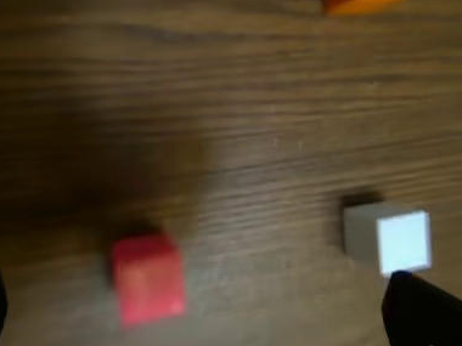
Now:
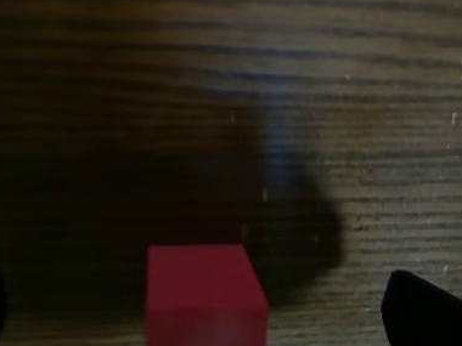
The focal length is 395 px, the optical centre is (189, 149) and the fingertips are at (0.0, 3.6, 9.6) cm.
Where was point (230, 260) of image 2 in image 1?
[158, 241]
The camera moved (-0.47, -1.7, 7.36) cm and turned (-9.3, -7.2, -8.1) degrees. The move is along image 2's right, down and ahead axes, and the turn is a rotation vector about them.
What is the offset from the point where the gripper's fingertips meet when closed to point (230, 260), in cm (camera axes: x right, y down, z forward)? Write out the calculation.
In image 1: (158, 241)
Lens distortion: small
Corrected for the turn = (158, 241) rotated by (9.3, 7.2, 8.1) degrees = (200, 174)
Disparity in y = 174 − 260 = -86 px
Pixels from centre = 174 − 149 = 25 px
Depth = (focal length × move down − pixels from centre × move ahead) / disparity = (395 × (-1.7) − 25 × 7.36) / (-86) = (-671.5 − 184) / (-86) = -855.5 / (-86) = 9.9 cm
Right of the camera = (x − centre x) × depth / focal length = (230 − 189) × 9.9 / 395 = 1.0 cm
Down from the camera = (y − centre y) × depth / focal length = (260 − 149) × 9.9 / 395 = 2.8 cm
From the fingertips = (right, down, depth) − fingertips = (1.0, 2.8, 9.9) − (0.0, 3.6, 9.6) = (1.0, -0.8, 0.3) cm
Between the fingers? maybe
